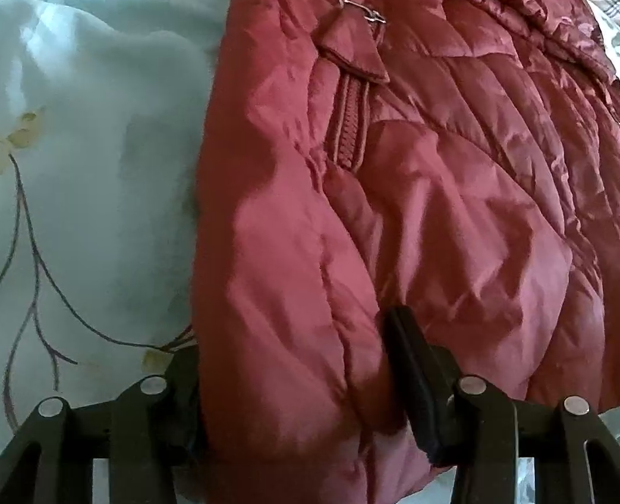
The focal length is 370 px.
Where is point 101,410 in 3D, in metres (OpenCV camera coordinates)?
(-0.050, 0.039, 0.072)

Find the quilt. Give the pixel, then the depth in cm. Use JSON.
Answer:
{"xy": [34, 163], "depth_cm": 12.4}

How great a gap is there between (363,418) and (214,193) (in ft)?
0.223

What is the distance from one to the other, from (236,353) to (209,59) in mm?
146

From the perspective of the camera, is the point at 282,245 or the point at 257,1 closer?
the point at 282,245

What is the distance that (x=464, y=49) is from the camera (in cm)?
20.0

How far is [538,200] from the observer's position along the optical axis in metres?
0.178

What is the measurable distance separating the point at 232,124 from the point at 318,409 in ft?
0.258

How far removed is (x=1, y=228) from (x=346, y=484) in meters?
0.152

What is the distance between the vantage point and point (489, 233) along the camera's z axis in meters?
0.143

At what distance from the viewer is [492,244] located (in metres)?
0.141

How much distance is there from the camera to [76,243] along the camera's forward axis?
11.9 centimetres

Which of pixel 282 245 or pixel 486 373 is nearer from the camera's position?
pixel 282 245

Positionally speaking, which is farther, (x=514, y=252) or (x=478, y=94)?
(x=478, y=94)

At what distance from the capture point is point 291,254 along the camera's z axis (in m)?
0.089

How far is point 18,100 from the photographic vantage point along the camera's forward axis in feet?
0.416

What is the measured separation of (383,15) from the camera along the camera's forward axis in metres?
0.192

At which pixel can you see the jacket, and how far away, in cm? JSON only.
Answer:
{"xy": [438, 163], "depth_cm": 15.3}

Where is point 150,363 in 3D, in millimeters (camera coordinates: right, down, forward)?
(-54, 39, 113)
